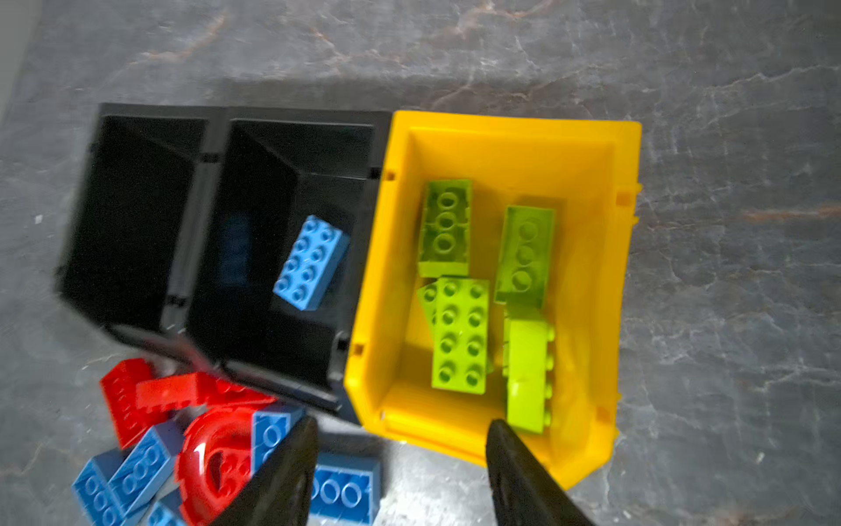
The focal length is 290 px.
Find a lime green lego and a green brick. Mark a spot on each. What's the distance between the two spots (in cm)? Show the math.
Lime green lego: at (445, 222), depth ≈ 20.0 cm
Green brick: at (460, 353), depth ≈ 18.1 cm
Offset across the image ≈ 7.8 cm
Depth offset = 20.0 - 18.1 = 1.9 cm
Distance = √(offset across the image² + depth offset²) = √(7.8² + 1.9²) = 8.0 cm
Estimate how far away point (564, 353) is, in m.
0.164
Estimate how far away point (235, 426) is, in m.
0.240
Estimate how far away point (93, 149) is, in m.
0.223
